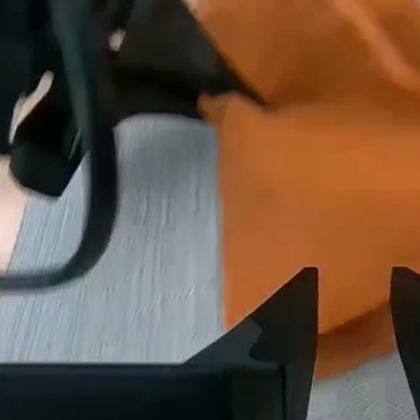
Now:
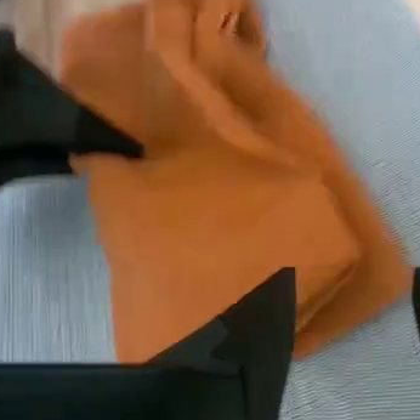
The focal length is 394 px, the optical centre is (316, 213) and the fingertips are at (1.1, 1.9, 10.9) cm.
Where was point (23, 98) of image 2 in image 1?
[174, 25]
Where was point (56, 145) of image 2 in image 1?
[193, 81]
